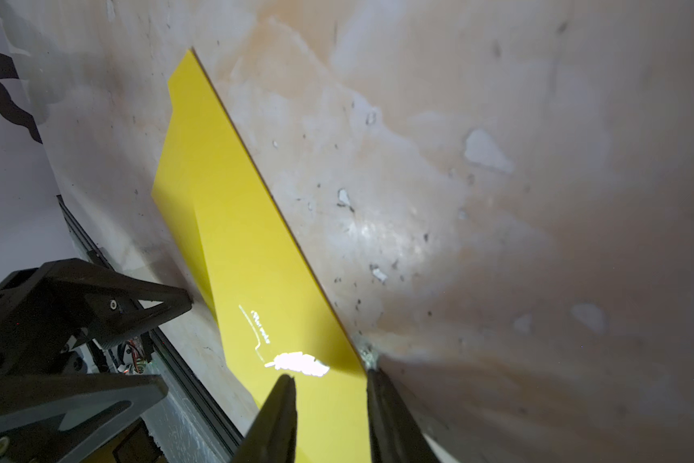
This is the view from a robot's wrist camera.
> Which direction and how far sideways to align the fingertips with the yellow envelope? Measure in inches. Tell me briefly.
Looks like 1 inch to the left.
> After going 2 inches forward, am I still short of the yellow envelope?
no
